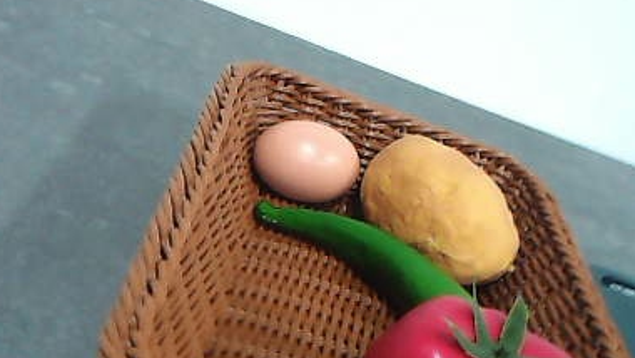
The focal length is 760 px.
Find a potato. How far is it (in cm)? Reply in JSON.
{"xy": [440, 208], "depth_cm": 37.1}
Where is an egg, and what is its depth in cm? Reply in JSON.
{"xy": [306, 161], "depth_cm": 39.4}
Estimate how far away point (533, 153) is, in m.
0.688
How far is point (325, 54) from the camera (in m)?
0.691
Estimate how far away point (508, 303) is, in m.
0.378
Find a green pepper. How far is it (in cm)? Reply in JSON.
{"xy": [368, 250], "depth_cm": 36.5}
